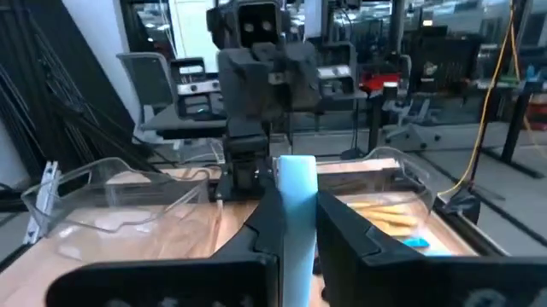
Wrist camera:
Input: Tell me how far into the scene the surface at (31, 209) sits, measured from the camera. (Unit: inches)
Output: 16.4
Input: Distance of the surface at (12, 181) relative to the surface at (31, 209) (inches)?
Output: 106.8
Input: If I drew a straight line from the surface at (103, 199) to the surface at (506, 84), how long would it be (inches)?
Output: 112.5
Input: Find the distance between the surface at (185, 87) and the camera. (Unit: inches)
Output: 10.6
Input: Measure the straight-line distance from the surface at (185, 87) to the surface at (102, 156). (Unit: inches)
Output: 15.1
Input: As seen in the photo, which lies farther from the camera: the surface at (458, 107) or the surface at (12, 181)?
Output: surface at (458, 107)
